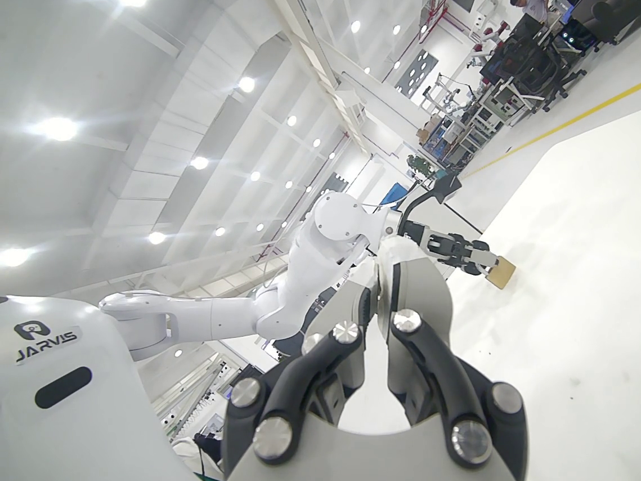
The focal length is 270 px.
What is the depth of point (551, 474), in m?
0.185
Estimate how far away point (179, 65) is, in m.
3.062
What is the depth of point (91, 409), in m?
0.301
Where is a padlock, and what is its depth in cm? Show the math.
Position in the image: (503, 274)
Endpoints: (493, 284), (508, 261)
Size in the image = √((508 - 493)² + (284 - 261)²) = 27 px
Real size ≈ 4.4 cm
Distance = focal length · real size / size in the image = 270 · 4.4 / 27 = 44.0 cm
